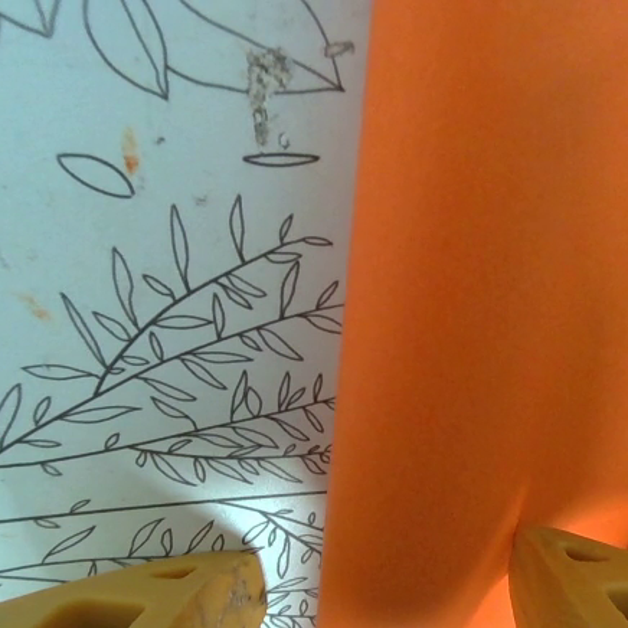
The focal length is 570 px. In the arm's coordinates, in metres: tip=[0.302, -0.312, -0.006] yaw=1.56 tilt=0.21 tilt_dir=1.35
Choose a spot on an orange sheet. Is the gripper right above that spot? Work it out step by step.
Orange sheet: pixel (588, 334)
Going straight down, the gripper lands at: (374, 557)
Error right in the picture ≈ 0.030 m
Error up in the picture ≈ 0.039 m
Picture right, in the arm's axes = (cos(yaw), sin(yaw)) = (cos(1.56), sin(1.56)) = (0.011, 1.000)
Picture up, in the arm's axes = (-sin(yaw), cos(yaw)) = (-1.000, 0.011)
Move = error right · picture right + error up · picture up = 0.030 · (0.011, 1.000) + 0.039 · (-1.000, 0.011) = (-0.039, 0.030) m
Target = tip + move = (0.302, -0.312) + (-0.039, 0.030) = (0.263, -0.282) m
Distance to move = √((-0.039)² + 0.030²) = 0.049 m
Lined up (within 0.02 m)? 0.049 ≥ 0.02, so no
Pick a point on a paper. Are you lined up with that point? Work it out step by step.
Paper: pixel (130, 173)
Going straight down, the gripper lands at: (374, 557)
Error right in the picture ≈ -0.025 m
Error up in the picture ≈ 0.065 m
Picture right, in the arm's axes = (cos(yaw), sin(yaw)) = (cos(1.56), sin(1.56)) = (0.011, 1.000)
Picture up, in the arm's axes = (-sin(yaw), cos(yaw)) = (-1.000, 0.011)
Move = error right · picture right + error up · picture up = -0.025 · (0.011, 1.000) + 0.065 · (-1.000, 0.011) = (-0.065, -0.024) m
Target = tip + move = (0.302, -0.312) + (-0.065, -0.024) = (0.237, -0.336) m
Distance to move = √((-0.065)² + (-0.024)²) = 0.069 m
Lined up (within 0.02 m)? 0.069 ≥ 0.02, so no
